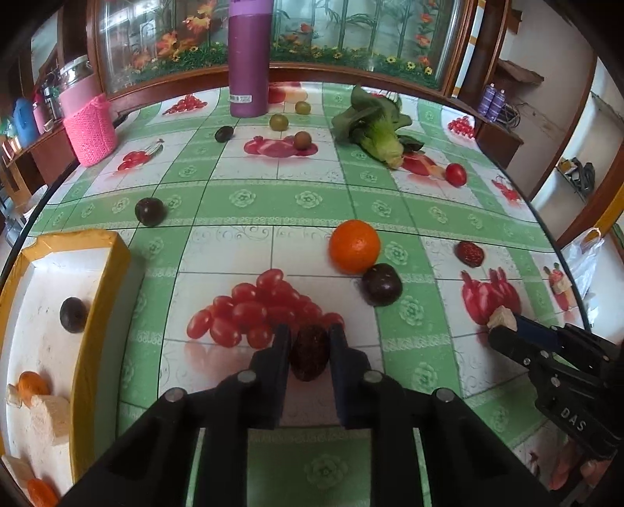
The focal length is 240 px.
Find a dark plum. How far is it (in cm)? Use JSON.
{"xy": [381, 284], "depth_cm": 14.0}
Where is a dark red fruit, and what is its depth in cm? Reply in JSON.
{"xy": [309, 357], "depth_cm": 10.9}
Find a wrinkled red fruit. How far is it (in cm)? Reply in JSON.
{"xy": [470, 254], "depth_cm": 17.5}
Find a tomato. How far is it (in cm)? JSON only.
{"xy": [455, 174], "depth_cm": 24.7}
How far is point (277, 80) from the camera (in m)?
0.799
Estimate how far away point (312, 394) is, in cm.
11.9
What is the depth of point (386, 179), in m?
0.239
